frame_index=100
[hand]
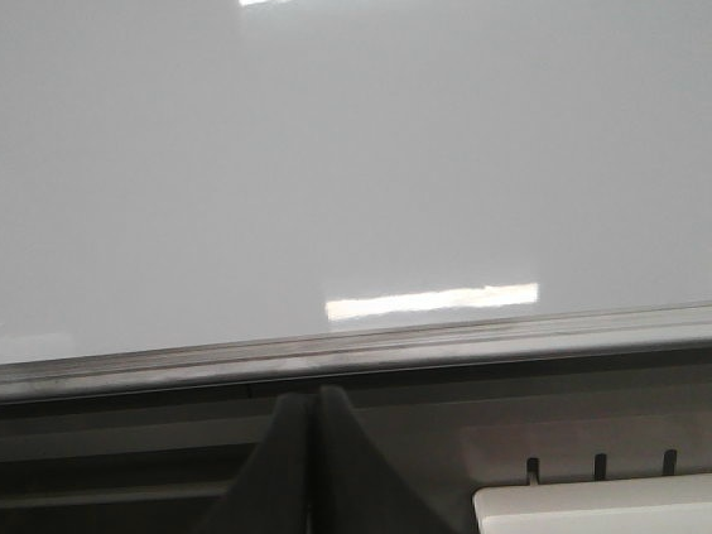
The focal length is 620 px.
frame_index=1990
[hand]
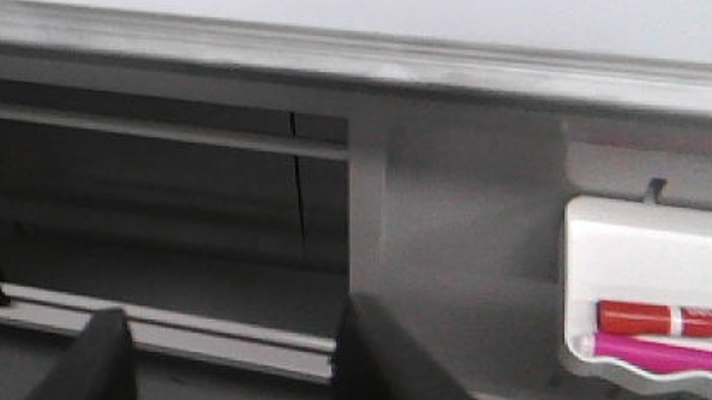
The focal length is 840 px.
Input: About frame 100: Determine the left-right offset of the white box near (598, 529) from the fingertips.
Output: right by 17.0 centimetres
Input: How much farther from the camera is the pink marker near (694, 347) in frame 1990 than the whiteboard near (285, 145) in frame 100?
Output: 7.7 centimetres
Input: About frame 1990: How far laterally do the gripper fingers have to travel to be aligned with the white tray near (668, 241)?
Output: right by 21.7 centimetres
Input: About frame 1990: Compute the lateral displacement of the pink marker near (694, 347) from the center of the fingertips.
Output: right by 21.6 centimetres
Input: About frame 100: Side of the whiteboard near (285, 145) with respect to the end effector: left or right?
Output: left
